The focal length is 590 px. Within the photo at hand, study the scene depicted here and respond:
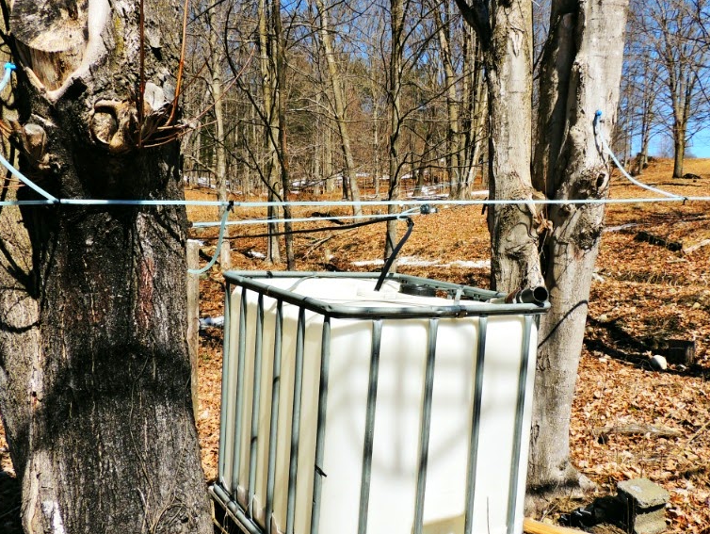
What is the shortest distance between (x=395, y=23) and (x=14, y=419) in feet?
27.3

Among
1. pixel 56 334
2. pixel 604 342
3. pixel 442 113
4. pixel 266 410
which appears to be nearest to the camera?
pixel 56 334

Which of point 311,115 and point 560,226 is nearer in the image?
point 560,226

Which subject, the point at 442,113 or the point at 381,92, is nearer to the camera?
the point at 381,92

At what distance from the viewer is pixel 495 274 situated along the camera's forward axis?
3976 mm

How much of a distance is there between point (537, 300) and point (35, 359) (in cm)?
253

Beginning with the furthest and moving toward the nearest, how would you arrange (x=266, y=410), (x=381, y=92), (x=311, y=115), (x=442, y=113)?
(x=311, y=115)
(x=442, y=113)
(x=381, y=92)
(x=266, y=410)

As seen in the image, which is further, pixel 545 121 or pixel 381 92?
pixel 381 92

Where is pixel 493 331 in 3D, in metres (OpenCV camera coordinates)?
(0.72, 0.33, 3.01)

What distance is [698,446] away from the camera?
5.02m

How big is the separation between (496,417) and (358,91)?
16.3 metres

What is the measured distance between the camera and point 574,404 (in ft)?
19.9

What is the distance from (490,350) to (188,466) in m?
1.59

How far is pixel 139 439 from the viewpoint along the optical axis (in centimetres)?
266

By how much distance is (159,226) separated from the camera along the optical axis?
2633mm

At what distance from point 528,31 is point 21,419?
12.3 feet

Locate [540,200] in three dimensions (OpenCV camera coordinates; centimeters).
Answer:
(123, -44, 386)

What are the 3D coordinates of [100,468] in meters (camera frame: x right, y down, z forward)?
(-1.12, 0.89, 2.61)

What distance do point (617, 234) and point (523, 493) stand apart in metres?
9.92

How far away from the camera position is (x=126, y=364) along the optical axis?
8.50 feet

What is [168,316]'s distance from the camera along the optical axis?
8.84 feet

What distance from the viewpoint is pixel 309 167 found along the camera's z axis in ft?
104

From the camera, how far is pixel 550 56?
3.95 m
